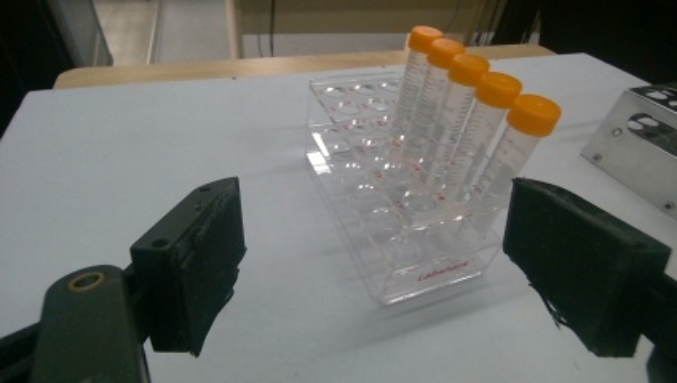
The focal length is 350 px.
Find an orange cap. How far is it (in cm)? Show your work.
Pixel: (534, 114)
Endpoints: (512, 104), (555, 125)
Size in pixels = √((555 - 512)² + (125 - 104)²) = 48 px
Actual size ≈ 2.1 cm
Distance from the camera = focal length · actual size / size in pixels = 350 · 2.1 / 48 = 15.3 cm
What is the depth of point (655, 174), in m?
0.30
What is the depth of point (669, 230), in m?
0.28
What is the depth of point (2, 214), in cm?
23.3
